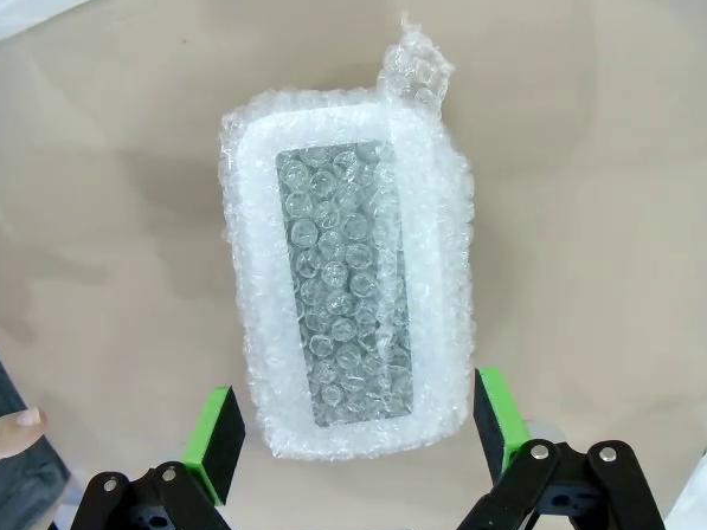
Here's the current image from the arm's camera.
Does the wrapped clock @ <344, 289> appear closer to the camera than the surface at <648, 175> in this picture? Yes
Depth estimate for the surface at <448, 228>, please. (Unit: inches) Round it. 6in
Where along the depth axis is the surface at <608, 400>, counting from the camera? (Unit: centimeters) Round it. 26cm
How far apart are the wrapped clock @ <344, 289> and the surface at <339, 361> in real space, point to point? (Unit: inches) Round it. 1in
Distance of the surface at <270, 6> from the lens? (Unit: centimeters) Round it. 16cm
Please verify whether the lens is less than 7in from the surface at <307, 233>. Yes
